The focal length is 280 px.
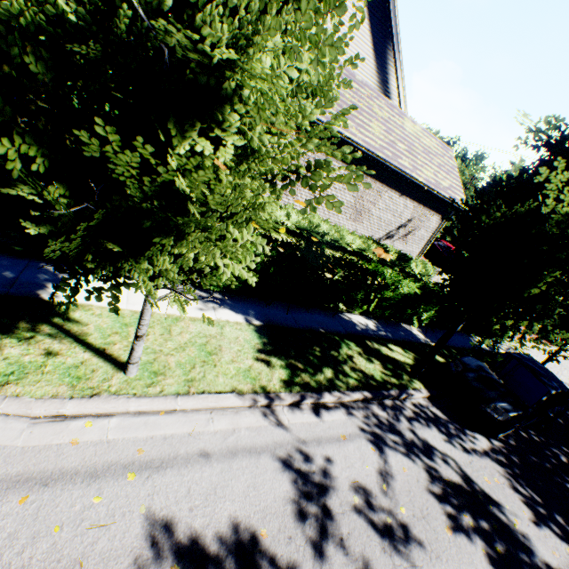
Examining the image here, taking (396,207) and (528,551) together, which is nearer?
(528,551)

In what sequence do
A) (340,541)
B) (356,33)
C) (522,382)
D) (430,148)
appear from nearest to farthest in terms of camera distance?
(340,541), (522,382), (430,148), (356,33)

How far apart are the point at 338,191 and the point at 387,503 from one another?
386 inches

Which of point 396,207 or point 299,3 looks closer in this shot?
point 299,3

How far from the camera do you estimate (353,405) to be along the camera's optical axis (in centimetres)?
599

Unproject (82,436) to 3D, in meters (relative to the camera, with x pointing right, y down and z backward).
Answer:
(-2.44, 1.83, -3.43)

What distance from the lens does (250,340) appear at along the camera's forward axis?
242 inches

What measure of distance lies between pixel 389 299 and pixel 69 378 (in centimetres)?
871

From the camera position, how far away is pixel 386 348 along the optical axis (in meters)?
8.64

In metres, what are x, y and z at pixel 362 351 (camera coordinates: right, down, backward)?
(2.14, 1.85, -7.83)

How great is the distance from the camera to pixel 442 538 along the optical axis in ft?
14.2

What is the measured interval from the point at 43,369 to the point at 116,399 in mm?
1018

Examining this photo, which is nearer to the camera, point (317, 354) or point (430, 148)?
point (317, 354)

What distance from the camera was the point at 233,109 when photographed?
2176 millimetres

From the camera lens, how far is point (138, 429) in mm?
3762

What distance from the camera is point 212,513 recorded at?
3340 mm

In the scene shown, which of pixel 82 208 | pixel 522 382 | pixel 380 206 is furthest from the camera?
pixel 380 206

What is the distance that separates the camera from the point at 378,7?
47.9ft

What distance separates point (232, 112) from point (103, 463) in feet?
13.0

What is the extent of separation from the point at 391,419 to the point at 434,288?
22.3 ft

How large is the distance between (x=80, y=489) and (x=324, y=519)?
9.76ft

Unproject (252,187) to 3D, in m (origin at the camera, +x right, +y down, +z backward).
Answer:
(-0.23, -0.71, -2.07)

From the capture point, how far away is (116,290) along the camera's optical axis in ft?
9.24
